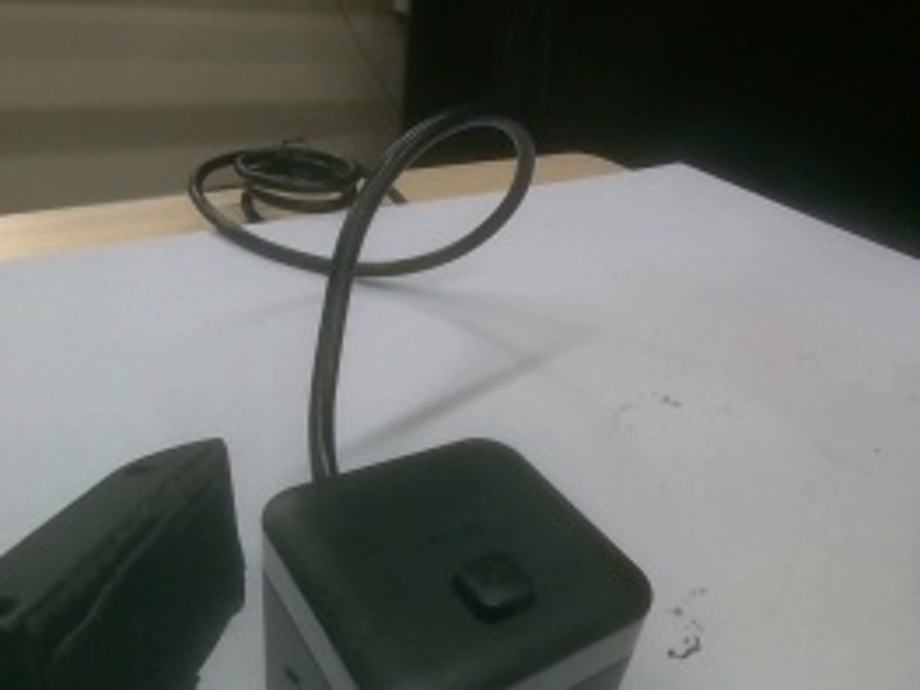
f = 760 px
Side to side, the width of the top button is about 0.5 in.
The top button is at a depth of 5.3 in.
